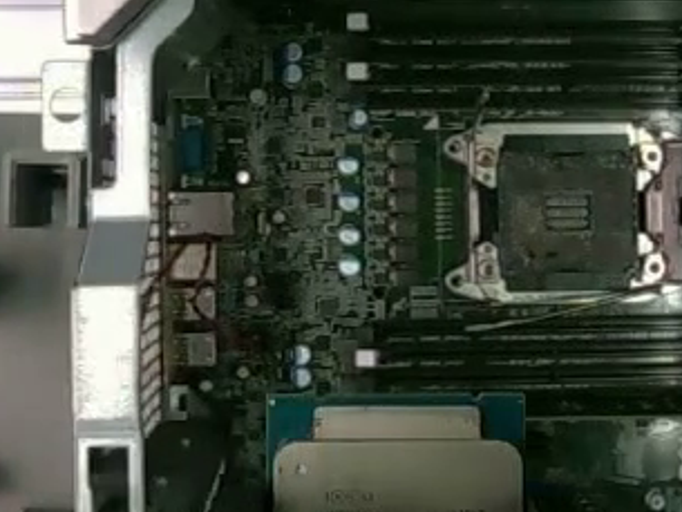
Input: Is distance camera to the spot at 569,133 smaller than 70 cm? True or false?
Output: True
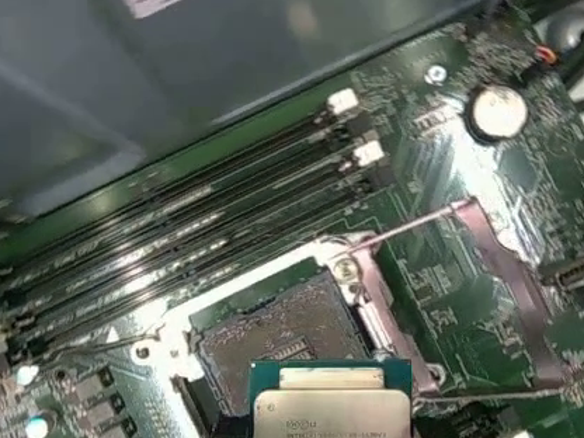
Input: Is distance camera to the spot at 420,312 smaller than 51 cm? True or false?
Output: True
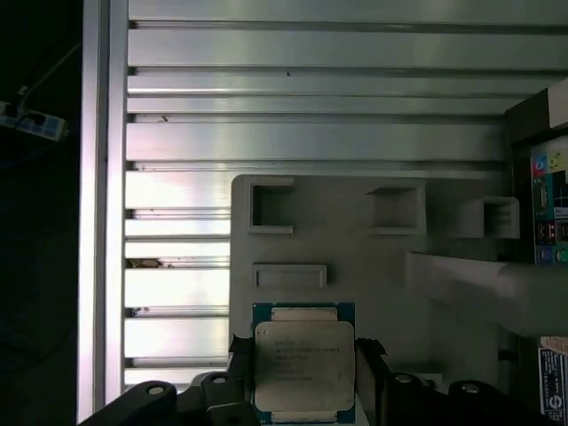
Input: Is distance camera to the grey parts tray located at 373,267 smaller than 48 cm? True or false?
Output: True
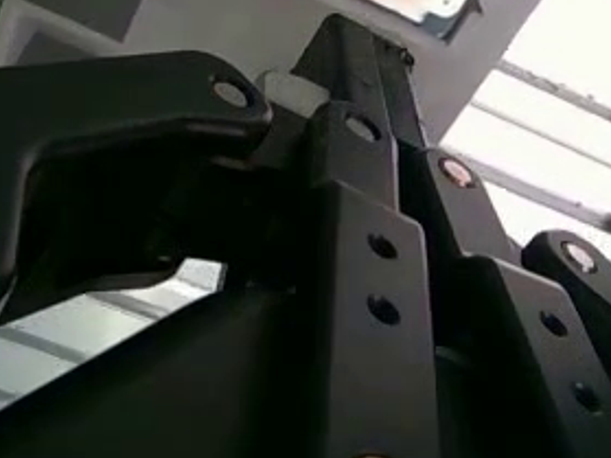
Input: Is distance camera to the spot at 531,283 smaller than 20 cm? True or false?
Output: True
